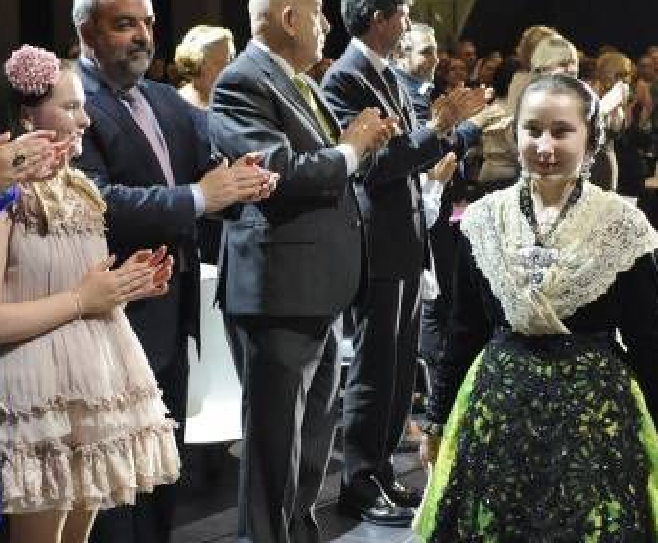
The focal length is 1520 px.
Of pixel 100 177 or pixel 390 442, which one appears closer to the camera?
pixel 100 177

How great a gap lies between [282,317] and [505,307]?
3.56 feet

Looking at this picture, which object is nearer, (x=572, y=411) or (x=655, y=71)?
(x=572, y=411)

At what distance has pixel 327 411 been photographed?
3.99 metres

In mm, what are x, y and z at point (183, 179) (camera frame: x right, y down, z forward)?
(-330, -207, 3479)

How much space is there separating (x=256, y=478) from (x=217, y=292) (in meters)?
0.49

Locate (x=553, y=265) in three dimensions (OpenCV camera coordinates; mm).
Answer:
(397, -10, 2692)

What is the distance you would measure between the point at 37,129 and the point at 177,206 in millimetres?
433

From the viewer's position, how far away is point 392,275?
4.42m

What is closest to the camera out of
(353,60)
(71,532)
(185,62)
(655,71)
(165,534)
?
(71,532)

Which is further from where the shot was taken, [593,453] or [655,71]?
[655,71]

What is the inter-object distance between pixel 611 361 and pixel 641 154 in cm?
666

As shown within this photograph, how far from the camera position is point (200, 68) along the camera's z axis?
5168 millimetres

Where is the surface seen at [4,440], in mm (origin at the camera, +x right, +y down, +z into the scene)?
(-595, 311, 2799)

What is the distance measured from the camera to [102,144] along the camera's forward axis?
3.30m

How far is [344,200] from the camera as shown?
12.5 ft

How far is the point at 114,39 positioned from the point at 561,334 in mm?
1206

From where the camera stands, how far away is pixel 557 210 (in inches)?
109

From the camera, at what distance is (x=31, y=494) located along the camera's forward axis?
9.12ft

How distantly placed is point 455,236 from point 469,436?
3099 millimetres

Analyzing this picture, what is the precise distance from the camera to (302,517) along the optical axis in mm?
4062

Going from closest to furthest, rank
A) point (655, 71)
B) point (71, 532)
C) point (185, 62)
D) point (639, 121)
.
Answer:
point (71, 532) < point (185, 62) < point (639, 121) < point (655, 71)

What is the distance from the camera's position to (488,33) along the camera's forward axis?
22619 millimetres
